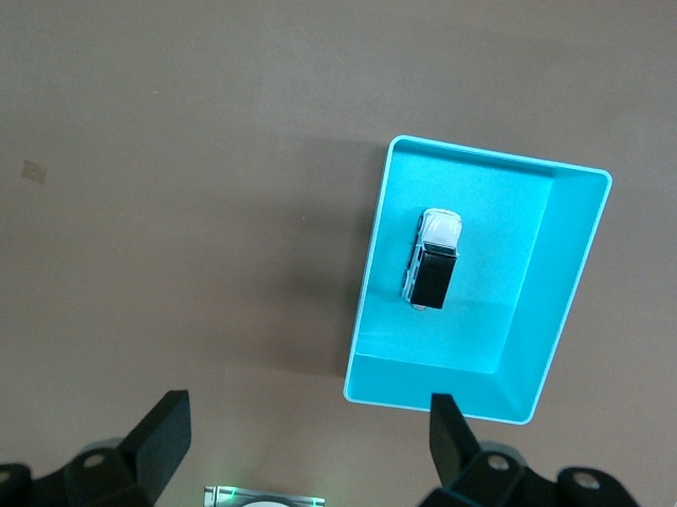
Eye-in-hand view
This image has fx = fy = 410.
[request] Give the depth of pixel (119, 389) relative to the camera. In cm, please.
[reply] 61.0 cm
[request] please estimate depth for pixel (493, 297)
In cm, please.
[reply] 57.2 cm
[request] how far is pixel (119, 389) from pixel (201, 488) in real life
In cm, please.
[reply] 21.3 cm
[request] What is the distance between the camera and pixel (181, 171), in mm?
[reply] 524 mm
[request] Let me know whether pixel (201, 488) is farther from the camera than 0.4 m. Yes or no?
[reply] Yes
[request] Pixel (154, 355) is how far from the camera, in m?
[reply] 0.595 m
